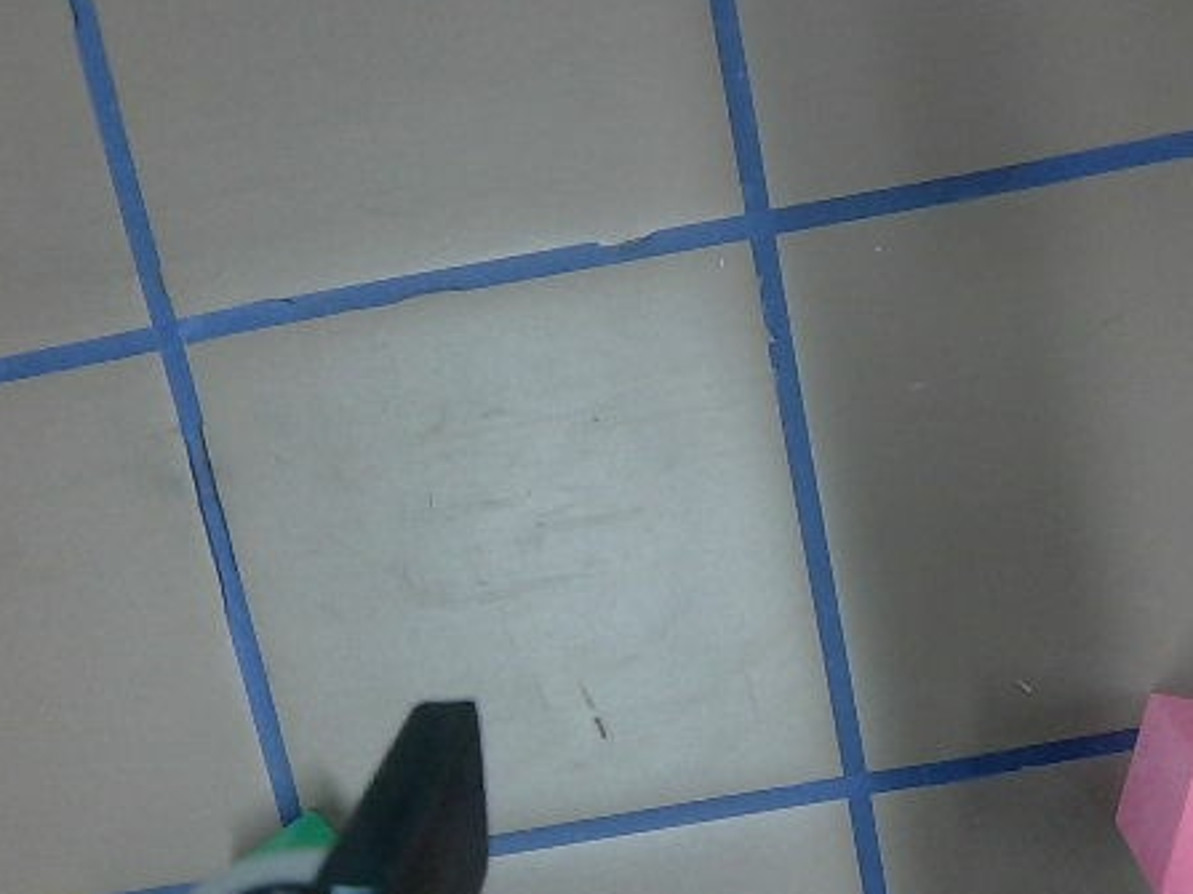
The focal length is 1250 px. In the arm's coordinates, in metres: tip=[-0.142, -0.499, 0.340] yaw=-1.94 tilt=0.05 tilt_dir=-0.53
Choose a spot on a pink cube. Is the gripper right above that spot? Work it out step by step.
Pink cube: at (1175, 807)
Where the gripper would land: (808, 382)
Offset right in the image ≈ 0.134 m
Offset up in the image ≈ -0.154 m
Image right, in the arm's axes = (cos(yaw), sin(yaw)) = (cos(-1.94), sin(-1.94)) = (-0.361, -0.933)
Image up, in the arm's axes = (-sin(yaw), cos(yaw)) = (0.933, -0.361)
Move = offset right × image right + offset up × image up = 0.134 × (-0.361, -0.933) + (-0.154) × (0.933, -0.361) = (-0.192, -0.069) m
Target = tip + move = (-0.142, -0.499) + (-0.192, -0.069) = (-0.334, -0.568) m
Length of the move = √((-0.192)² + (-0.069)²) = 0.204 m
Lined up (within 0.02 m)? 0.204 ≥ 0.02, so no
